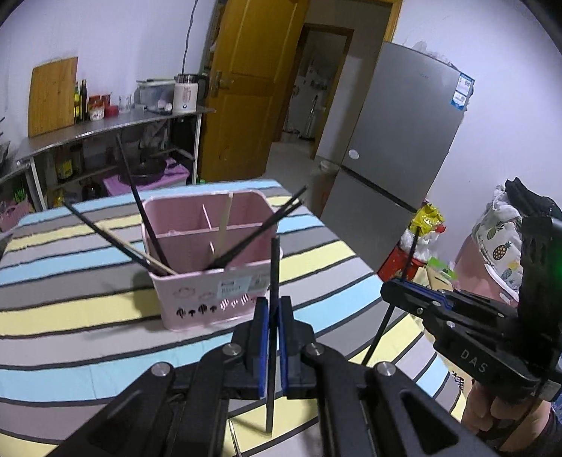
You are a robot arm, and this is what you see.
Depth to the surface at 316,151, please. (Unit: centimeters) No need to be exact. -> About 313 centimeters.
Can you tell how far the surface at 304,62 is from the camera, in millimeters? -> About 3010 millimeters.
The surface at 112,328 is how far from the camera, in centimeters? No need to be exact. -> About 22 centimeters.
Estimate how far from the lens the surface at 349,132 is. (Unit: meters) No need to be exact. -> About 2.71 meters.
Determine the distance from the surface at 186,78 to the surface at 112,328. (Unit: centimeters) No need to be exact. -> About 129 centimeters.
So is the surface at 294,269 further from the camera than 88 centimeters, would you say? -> No.
